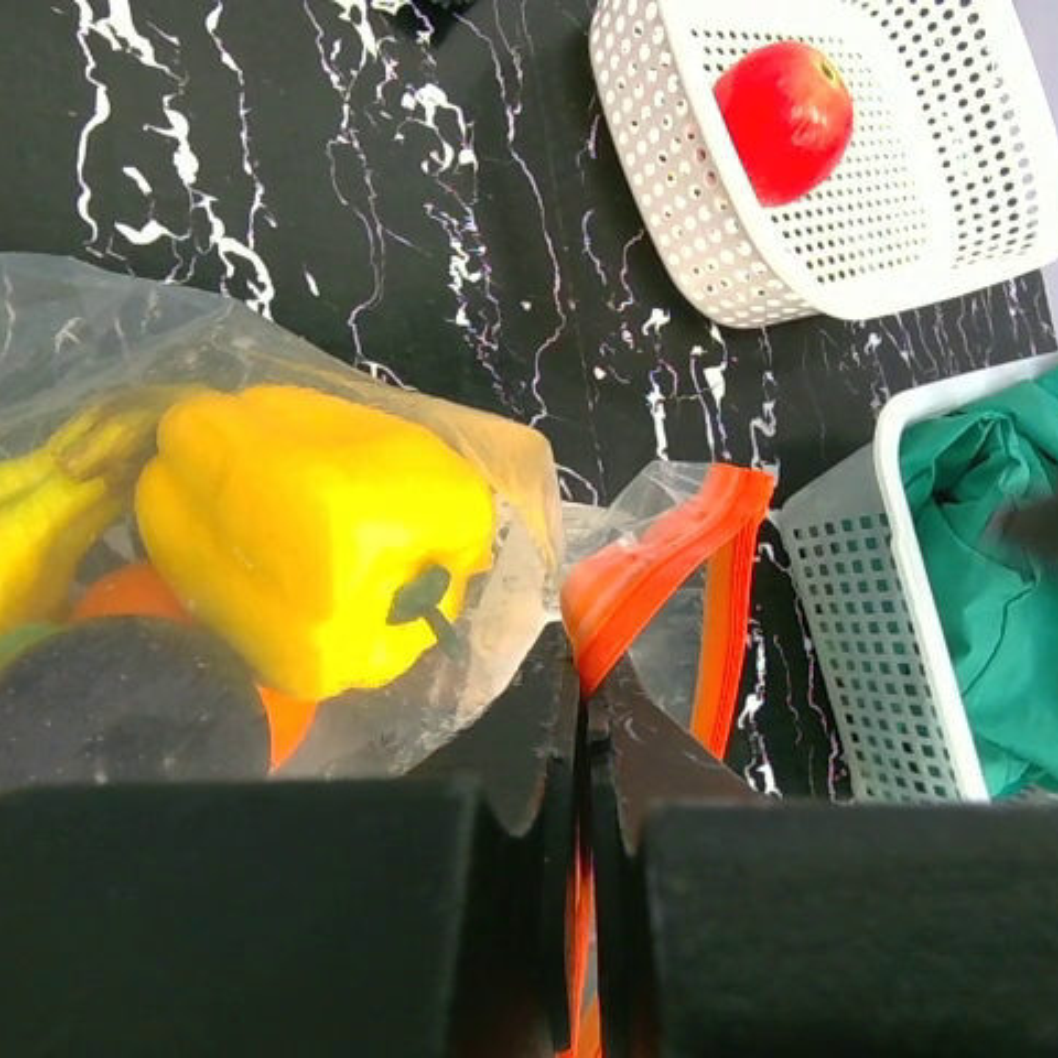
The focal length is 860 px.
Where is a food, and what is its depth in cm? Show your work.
Position in the image: (785, 100)
Opposite edges: (761, 50), (819, 181)
Span in pixels = sqrt((819 - 761)^2 + (181 - 50)^2) = 143 px
Physical span: about 7.2 cm
Distance = focal length * physical span / span in pixels = 860 * 7.2 / 143 = 43.3 cm
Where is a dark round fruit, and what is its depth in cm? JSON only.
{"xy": [120, 699], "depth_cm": 26.3}
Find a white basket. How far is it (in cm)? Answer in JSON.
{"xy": [946, 199], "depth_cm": 62.6}
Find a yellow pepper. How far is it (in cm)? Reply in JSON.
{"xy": [311, 519], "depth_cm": 23.3}
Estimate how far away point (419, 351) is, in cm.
36.8
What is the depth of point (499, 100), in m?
0.416
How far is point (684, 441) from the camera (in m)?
0.451
